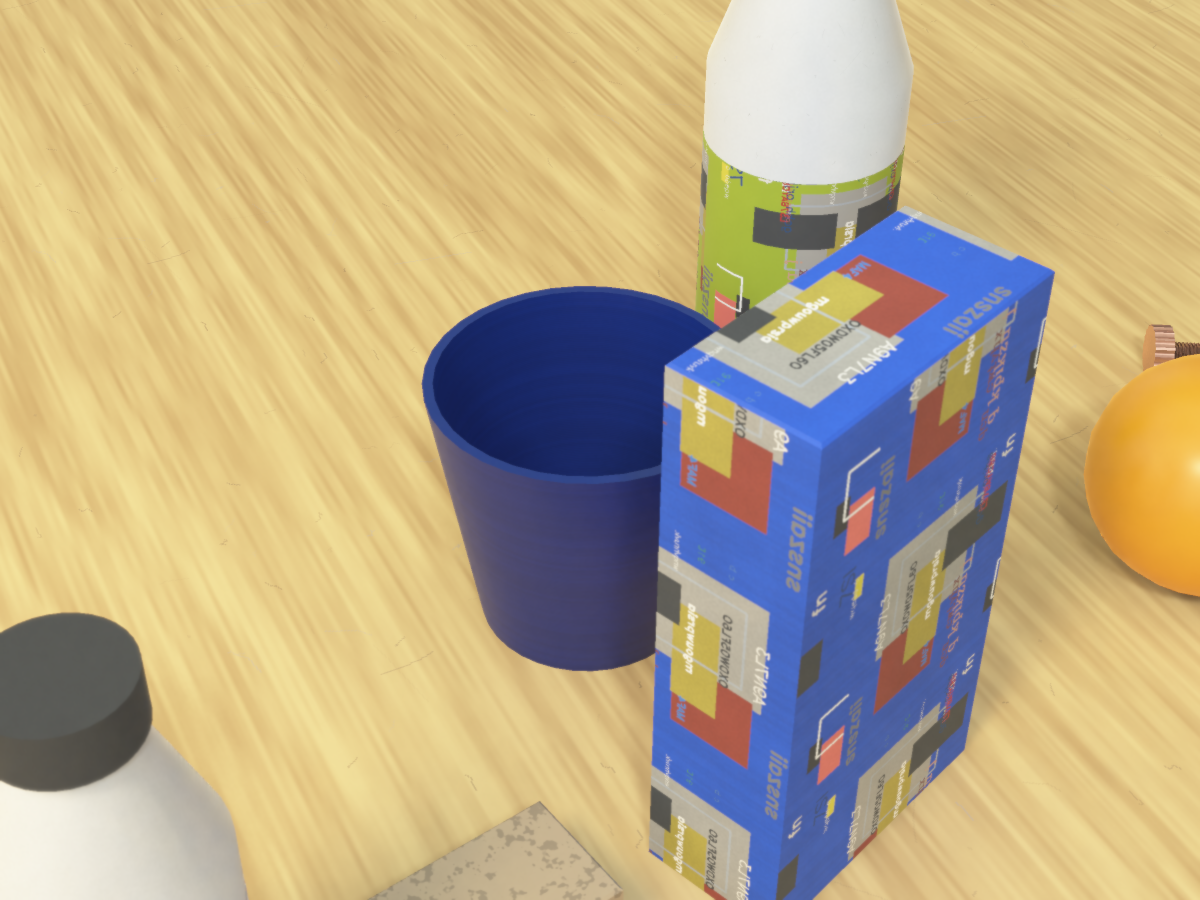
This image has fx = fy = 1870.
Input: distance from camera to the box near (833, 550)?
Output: About 39 centimetres.
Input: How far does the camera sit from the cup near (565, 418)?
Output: About 57 centimetres.
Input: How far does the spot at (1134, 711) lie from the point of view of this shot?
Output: About 53 centimetres.
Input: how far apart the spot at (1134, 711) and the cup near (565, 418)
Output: About 19 centimetres.
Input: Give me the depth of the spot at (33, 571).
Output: About 58 centimetres.
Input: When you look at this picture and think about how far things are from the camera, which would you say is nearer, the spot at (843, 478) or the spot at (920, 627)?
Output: The spot at (843, 478).
